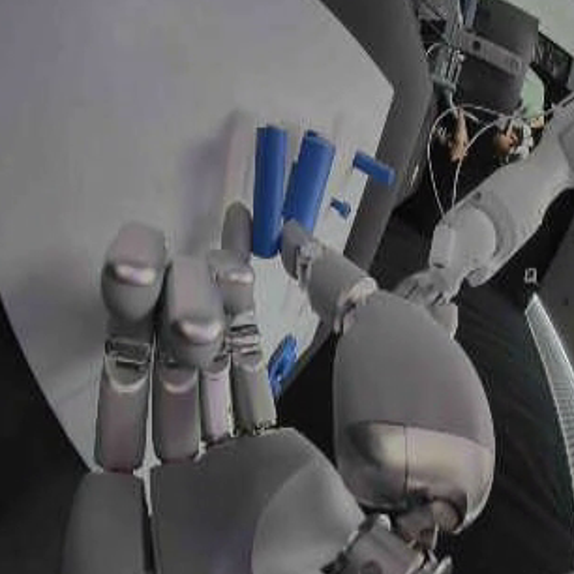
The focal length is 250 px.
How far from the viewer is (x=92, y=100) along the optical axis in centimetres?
6.2

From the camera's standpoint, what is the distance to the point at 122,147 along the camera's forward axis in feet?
0.263

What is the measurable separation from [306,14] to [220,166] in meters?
0.094

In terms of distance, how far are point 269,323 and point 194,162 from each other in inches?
6.84

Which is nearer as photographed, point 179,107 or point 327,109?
point 179,107

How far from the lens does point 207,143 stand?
112 millimetres

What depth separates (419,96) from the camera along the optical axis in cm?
41.8

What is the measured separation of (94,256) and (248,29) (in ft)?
0.363

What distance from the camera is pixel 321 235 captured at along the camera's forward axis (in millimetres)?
268

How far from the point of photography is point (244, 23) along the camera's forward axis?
0.308 ft

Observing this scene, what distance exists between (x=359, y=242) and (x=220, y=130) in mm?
399

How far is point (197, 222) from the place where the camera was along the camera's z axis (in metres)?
0.130

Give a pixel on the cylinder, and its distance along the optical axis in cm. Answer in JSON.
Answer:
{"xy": [304, 179], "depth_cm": 15.0}

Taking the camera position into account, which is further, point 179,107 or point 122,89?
point 179,107

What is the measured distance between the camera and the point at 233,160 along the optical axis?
13.1 centimetres

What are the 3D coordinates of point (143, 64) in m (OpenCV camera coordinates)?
(-0.053, -0.067, 0.071)

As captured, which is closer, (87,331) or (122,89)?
(122,89)

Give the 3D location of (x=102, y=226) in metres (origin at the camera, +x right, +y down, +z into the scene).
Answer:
(-0.076, -0.020, 0.086)
